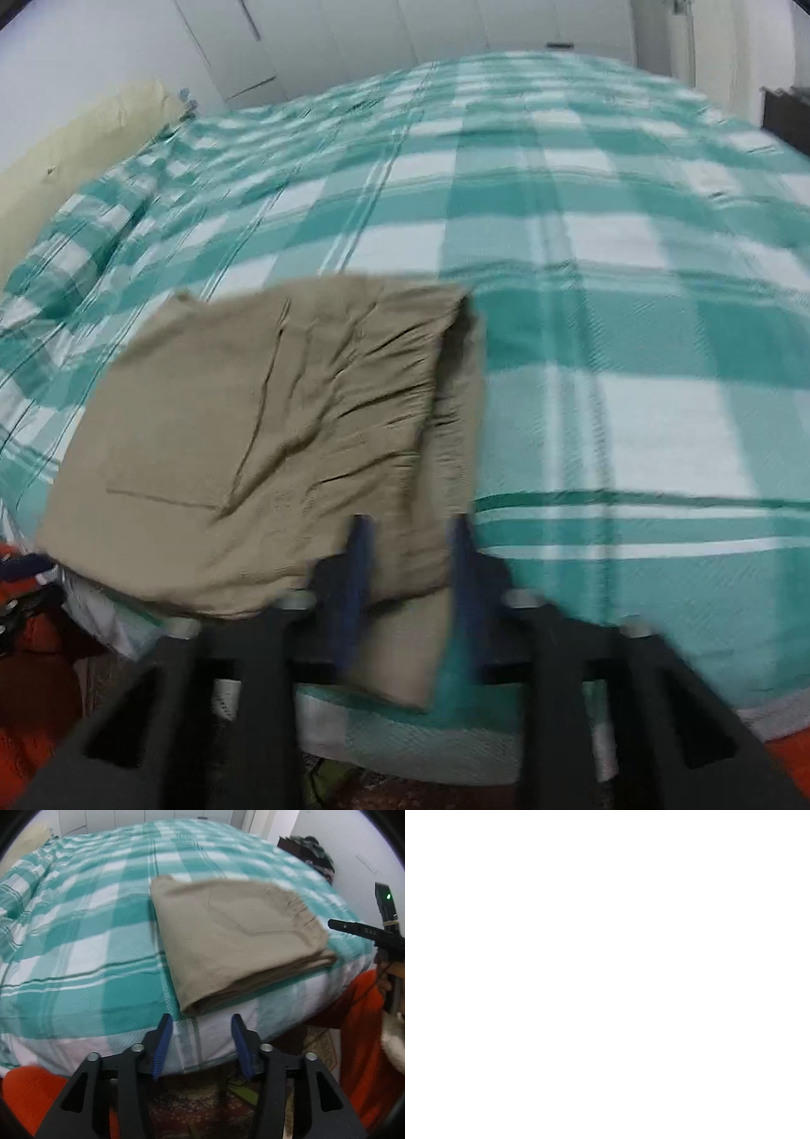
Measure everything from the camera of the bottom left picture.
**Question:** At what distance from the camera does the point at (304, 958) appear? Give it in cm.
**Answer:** about 16.2 cm

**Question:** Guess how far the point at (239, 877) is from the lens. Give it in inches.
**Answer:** about 13.8 in

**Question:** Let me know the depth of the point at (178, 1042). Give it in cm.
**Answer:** about 15.3 cm

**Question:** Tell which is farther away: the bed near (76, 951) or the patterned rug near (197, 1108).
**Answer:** the patterned rug

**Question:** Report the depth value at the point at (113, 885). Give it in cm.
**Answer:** about 28.3 cm

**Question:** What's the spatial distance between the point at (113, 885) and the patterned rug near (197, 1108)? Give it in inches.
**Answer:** about 30.5 in

